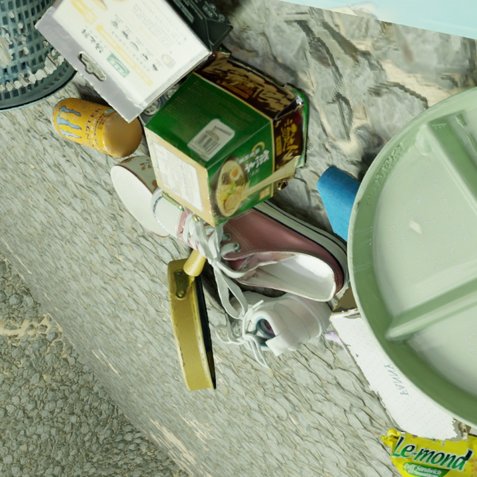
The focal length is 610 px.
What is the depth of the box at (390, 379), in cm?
57.7
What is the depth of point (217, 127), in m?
0.493
